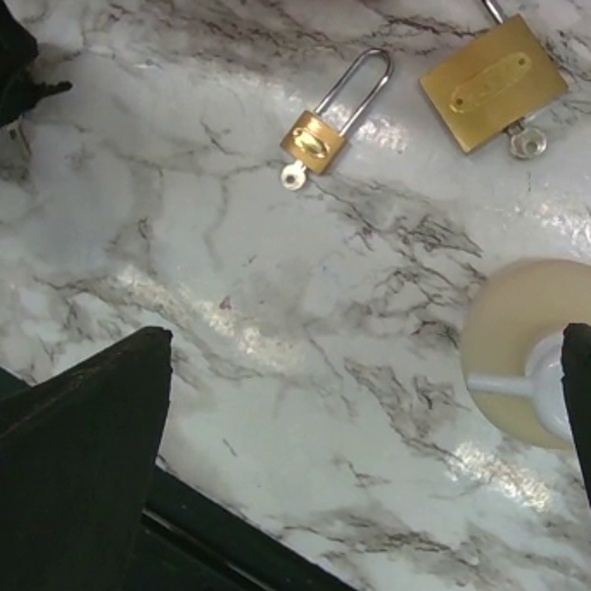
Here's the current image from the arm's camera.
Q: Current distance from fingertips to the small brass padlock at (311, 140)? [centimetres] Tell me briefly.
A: Approximately 25.9 cm.
